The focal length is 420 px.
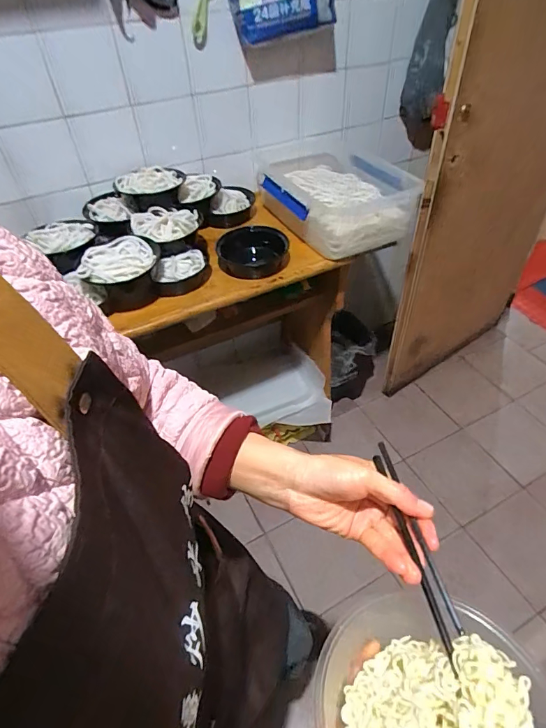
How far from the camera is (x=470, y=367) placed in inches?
78.94

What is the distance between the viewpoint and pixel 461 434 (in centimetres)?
172.1

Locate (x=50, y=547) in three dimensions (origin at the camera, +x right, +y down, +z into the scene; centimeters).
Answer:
(-9.1, 7.5, 17.2)

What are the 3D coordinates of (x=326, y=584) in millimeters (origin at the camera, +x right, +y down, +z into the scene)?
(167, 689, 1309)

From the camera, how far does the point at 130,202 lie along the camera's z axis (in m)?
1.00

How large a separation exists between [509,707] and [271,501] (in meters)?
0.22

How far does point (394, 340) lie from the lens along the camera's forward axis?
188.7 cm

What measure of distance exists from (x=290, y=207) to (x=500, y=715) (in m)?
0.96

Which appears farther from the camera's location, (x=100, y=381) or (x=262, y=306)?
(x=262, y=306)

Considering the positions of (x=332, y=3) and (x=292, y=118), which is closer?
(x=332, y=3)

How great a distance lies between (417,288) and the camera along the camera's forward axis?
164.0 cm

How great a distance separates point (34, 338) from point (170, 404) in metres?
0.23

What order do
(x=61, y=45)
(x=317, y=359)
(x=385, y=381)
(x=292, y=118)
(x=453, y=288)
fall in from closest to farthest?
(x=61, y=45) → (x=292, y=118) → (x=317, y=359) → (x=453, y=288) → (x=385, y=381)

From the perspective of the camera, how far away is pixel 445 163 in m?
1.14

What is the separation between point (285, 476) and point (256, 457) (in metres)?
0.04

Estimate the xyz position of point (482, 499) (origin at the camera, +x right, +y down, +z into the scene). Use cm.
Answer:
(79.4, 51.1, 158.3)

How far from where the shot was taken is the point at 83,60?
3.050ft

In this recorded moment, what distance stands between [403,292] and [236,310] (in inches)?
33.97

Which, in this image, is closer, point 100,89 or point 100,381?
point 100,381

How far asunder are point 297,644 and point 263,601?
22.5 centimetres

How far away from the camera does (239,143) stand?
117.4 centimetres

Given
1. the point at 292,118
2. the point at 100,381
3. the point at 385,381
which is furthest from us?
the point at 385,381

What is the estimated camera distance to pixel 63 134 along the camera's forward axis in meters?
1.00
